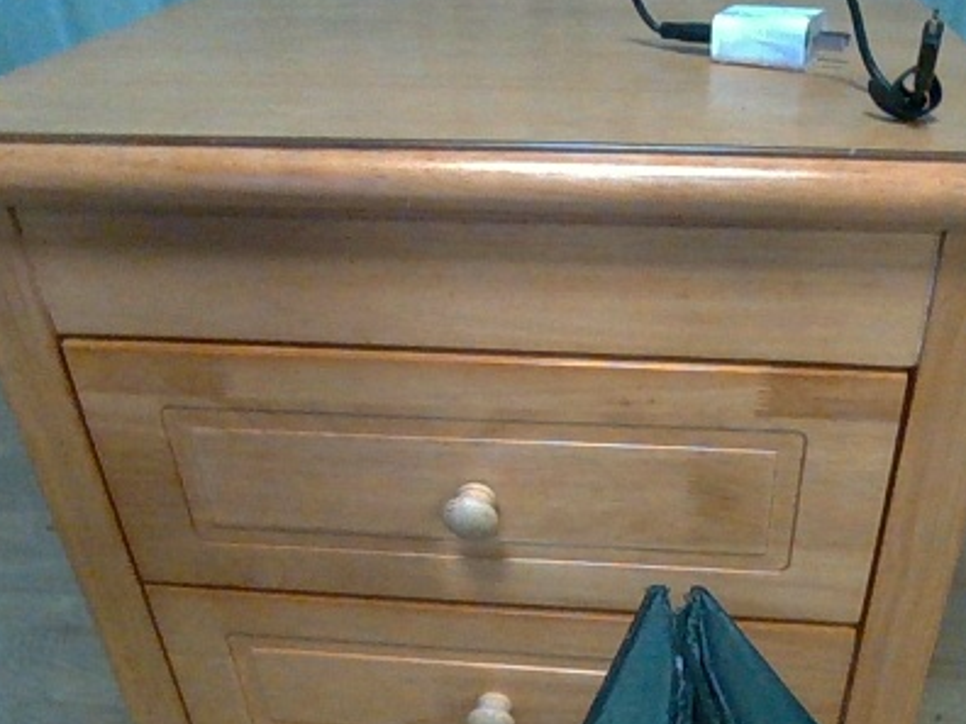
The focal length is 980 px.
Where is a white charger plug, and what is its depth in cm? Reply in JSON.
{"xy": [769, 35], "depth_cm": 45.5}
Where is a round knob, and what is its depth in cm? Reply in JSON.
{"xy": [472, 508], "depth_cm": 43.7}
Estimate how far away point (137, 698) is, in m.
0.563
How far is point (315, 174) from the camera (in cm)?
36.6
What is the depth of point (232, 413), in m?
0.444
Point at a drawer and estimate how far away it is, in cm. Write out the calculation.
Pixel: (284, 481)
Edges: (100, 461), (885, 497)
Size in the image = √((885 − 100)² + (497 − 461)²) = 786 px
Actual size ≈ 36.9 cm
Distance = focal length × actual size ÷ size in the image = 980 × 36.9 ÷ 786 = 46.0 cm
